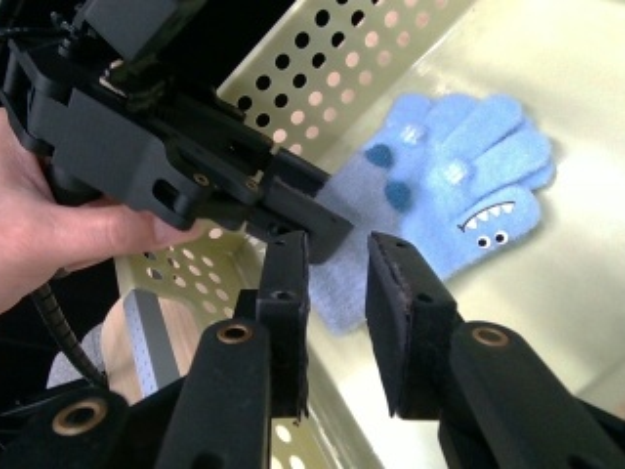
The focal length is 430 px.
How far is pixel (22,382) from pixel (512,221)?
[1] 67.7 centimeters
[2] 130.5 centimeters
[2] 130.5 centimeters
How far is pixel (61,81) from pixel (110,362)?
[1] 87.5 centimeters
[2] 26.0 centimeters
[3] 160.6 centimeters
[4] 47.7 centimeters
[2] 26.0 centimeters
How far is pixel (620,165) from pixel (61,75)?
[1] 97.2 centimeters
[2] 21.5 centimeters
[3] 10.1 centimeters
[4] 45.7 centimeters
[2] 21.5 centimeters
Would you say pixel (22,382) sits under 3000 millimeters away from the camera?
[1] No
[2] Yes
[2] Yes
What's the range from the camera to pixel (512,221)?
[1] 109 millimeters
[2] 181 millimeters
[2] 181 millimeters
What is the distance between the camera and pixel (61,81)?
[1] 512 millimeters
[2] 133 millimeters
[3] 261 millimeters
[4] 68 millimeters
[2] 133 millimeters
